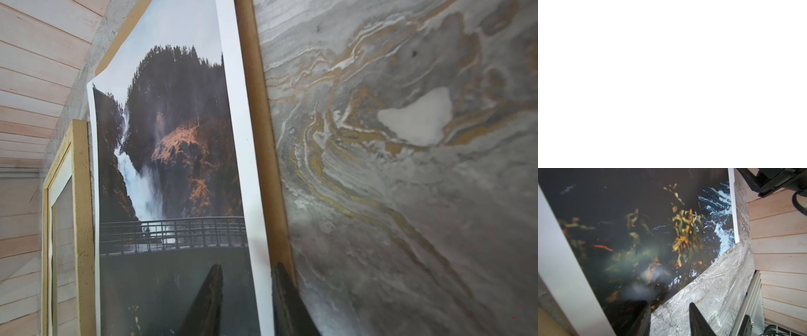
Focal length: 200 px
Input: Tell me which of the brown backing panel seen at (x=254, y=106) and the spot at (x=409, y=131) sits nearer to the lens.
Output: The spot at (x=409, y=131) is in front.
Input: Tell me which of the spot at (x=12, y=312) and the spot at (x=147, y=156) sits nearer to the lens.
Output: The spot at (x=147, y=156) is in front.
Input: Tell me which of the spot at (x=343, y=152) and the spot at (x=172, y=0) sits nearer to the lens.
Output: The spot at (x=343, y=152) is in front.
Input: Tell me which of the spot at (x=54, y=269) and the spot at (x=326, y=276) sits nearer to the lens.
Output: The spot at (x=326, y=276) is in front.
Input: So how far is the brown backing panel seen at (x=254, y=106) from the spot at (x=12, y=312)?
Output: Straight line: 1.060 m.
